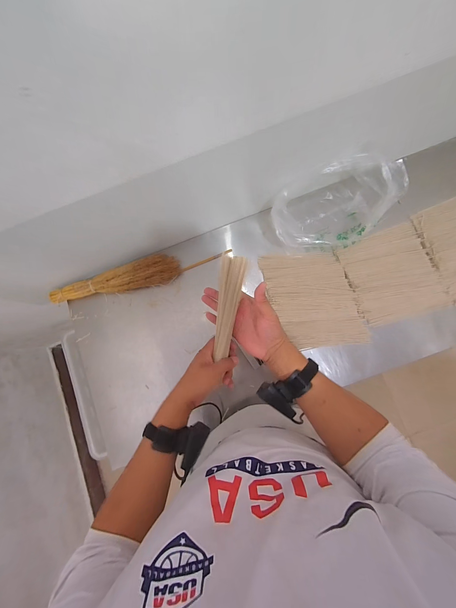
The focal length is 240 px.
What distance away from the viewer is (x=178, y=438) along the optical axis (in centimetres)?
39.6

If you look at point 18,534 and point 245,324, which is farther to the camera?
point 18,534

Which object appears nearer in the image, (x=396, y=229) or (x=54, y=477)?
(x=396, y=229)

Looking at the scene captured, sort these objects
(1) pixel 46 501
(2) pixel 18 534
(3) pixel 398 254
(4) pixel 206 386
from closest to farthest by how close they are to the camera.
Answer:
1. (4) pixel 206 386
2. (3) pixel 398 254
3. (2) pixel 18 534
4. (1) pixel 46 501

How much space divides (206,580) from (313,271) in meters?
0.691

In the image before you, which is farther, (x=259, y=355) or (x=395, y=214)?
(x=395, y=214)

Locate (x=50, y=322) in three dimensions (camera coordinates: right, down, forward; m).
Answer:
(-1.029, 0.108, 1.378)

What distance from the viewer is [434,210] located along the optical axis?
28.71 inches

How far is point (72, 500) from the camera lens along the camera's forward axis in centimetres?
115.2

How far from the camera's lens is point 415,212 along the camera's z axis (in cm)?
74.3

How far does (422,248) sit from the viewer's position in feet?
2.371

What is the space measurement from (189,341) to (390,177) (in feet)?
2.363

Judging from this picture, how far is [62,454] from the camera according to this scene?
1215 millimetres

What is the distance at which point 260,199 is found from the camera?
29.03 inches

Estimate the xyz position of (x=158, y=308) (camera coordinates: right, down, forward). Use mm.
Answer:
(-222, 15, 765)

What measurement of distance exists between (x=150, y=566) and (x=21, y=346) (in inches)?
56.96

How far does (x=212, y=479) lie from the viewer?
0.300m

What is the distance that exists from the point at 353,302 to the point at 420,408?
1.295 m

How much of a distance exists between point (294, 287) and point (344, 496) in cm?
54.8

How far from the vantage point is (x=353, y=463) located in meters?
0.363

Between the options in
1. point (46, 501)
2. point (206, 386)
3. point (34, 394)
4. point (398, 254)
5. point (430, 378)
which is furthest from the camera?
point (430, 378)

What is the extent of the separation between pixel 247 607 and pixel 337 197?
0.890 metres

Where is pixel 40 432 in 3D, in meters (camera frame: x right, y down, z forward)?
(-0.937, 0.644, 1.188)
